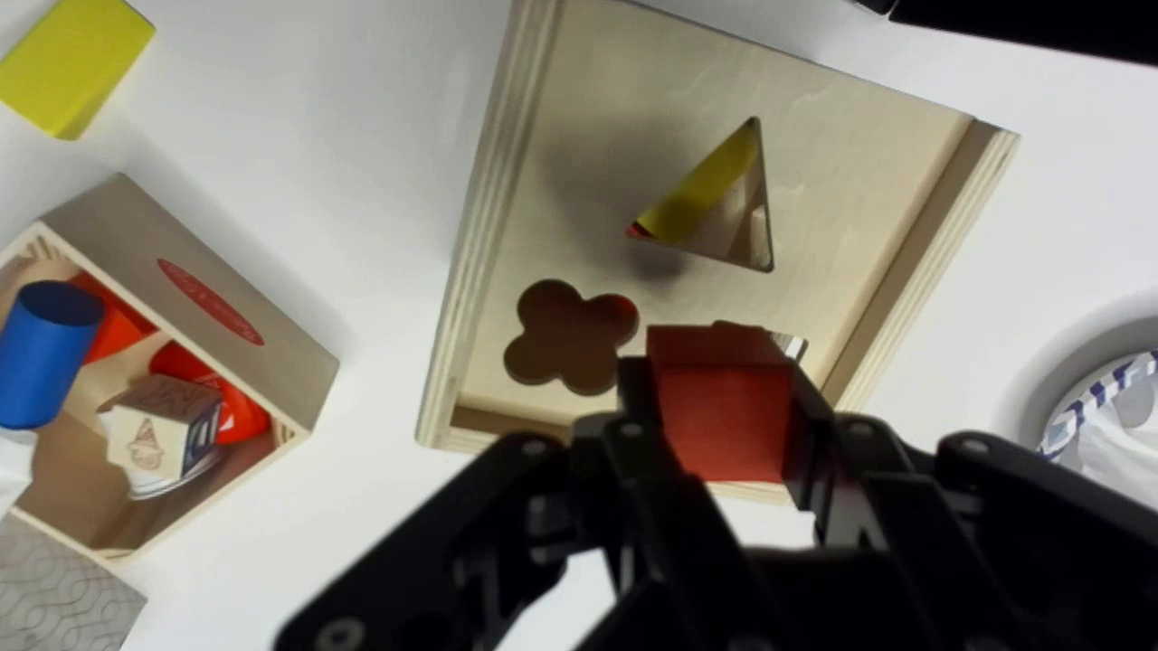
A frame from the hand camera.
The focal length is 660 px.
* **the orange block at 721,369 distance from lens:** 14.6 centimetres.
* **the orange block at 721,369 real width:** 2.9 centimetres.
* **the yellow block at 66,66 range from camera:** 26.1 centimetres.
